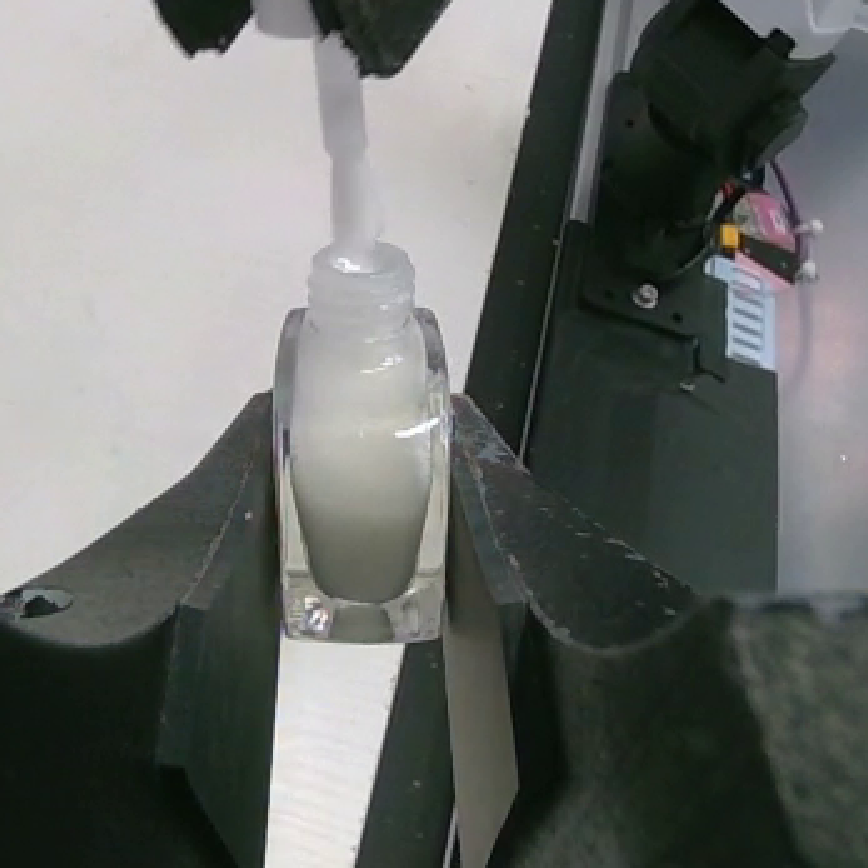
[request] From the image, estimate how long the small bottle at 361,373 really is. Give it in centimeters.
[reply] approx. 4.9 centimetres
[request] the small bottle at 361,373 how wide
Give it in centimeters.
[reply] approx. 2.1 centimetres
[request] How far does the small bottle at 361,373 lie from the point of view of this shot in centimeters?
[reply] approx. 11.6 centimetres
